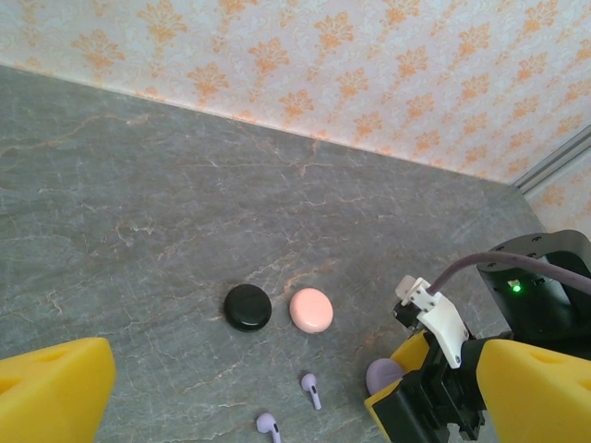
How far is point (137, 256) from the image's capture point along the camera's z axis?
36.3 centimetres

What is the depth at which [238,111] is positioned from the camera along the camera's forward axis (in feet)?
1.872

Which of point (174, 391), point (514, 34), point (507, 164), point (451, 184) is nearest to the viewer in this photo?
point (174, 391)

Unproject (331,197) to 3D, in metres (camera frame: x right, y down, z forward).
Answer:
(0.059, -0.036, 0.539)

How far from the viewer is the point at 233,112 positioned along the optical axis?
0.569 m

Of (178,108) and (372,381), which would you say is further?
(178,108)

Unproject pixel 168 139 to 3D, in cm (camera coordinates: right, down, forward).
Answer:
(-16.0, -10.8, 47.2)

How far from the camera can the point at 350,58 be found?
53.5 cm

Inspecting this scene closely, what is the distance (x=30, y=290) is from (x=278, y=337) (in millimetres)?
228

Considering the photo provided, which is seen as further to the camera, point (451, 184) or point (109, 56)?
point (451, 184)

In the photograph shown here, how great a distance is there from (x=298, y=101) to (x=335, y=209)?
188mm

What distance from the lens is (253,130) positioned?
556mm

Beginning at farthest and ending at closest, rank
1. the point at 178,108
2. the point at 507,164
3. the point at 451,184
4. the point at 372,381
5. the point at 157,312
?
the point at 507,164, the point at 451,184, the point at 178,108, the point at 372,381, the point at 157,312

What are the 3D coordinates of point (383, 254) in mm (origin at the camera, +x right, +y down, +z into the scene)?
(132, 45, 516)

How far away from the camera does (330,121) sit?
624mm

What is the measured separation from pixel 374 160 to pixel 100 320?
1.649 feet

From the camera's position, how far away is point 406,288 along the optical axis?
322mm

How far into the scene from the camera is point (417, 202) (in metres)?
0.631

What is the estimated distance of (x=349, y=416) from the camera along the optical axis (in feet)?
1.172

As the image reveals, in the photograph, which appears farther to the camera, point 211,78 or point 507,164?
point 507,164

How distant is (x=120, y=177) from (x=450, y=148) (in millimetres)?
618

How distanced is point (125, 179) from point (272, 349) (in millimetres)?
248

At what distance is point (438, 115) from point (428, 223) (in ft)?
0.676
